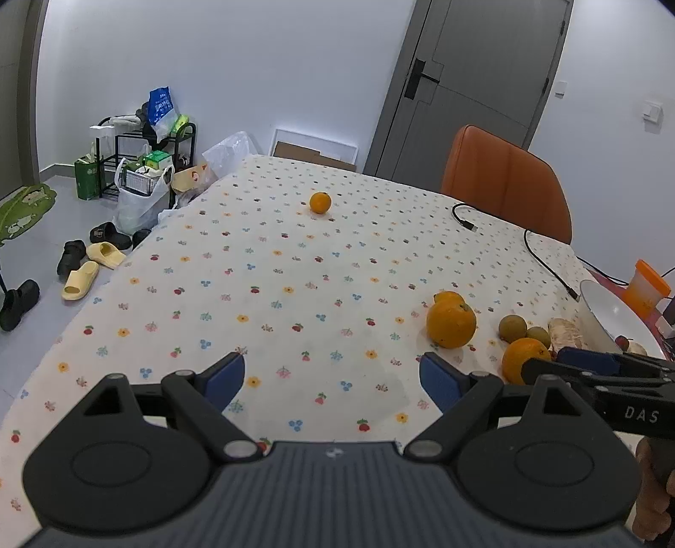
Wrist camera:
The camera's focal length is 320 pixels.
How far is the spot at pixel column 230, row 183 from me, looking through this camera (cm)? No need to be exact. Tell me briefly.
The spot at pixel column 230, row 183 appears at a camera distance of 36 cm.
Checking: how far is the spot at pixel column 556, row 334 from my camera right now (cm)? No need to be exact. Tell me briefly.
The camera is separated from the spot at pixel column 556, row 334 by 27 cm.
Along the viewing direction, how far away is the spot at pixel column 451, row 167 (cm)? No need to be exact. Tell me briefly.
The z-distance from the camera to the spot at pixel column 451, row 167 is 56 cm.
